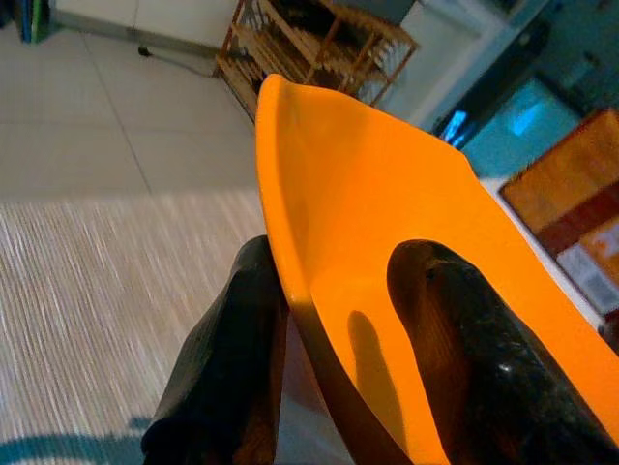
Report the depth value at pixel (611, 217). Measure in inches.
13.7in
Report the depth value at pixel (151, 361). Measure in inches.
5.0in
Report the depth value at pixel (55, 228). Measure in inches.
5.5in
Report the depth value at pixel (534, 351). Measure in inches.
2.5in
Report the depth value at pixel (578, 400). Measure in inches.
2.3in
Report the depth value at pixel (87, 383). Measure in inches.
4.5in
